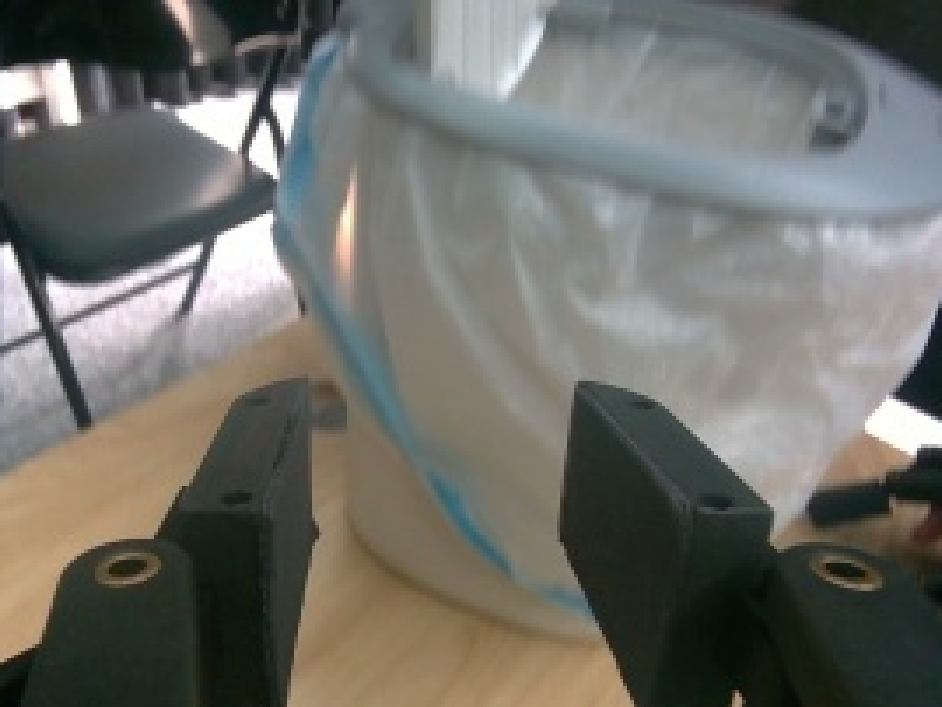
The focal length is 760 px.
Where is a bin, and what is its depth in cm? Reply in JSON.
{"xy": [611, 295], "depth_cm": 22.4}
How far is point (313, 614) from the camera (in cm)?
37.9
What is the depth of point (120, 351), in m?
1.442
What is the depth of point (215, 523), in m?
0.076
